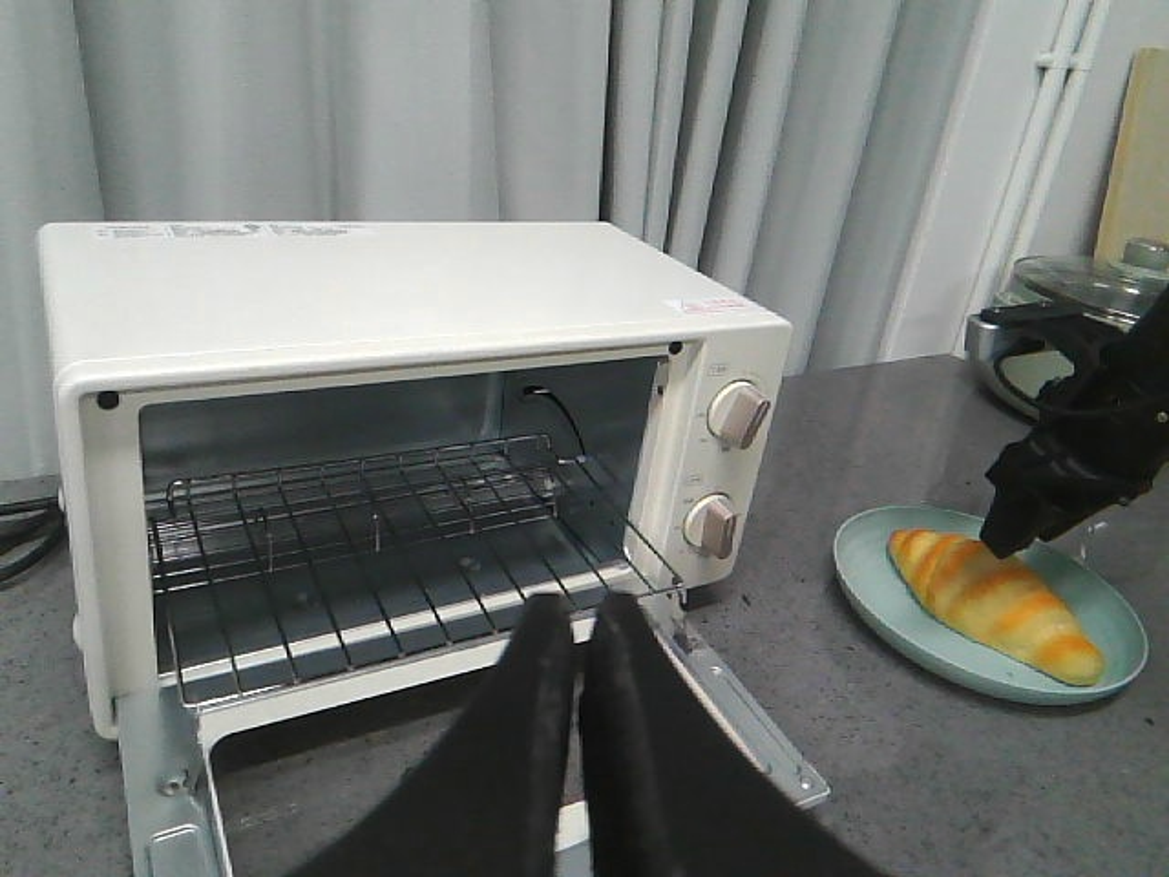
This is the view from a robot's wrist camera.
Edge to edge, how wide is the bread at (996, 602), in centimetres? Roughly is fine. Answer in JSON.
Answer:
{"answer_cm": 6}
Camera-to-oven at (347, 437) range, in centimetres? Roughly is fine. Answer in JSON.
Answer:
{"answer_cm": 61}
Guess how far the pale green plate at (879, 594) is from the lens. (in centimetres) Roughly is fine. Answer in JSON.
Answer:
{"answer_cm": 61}
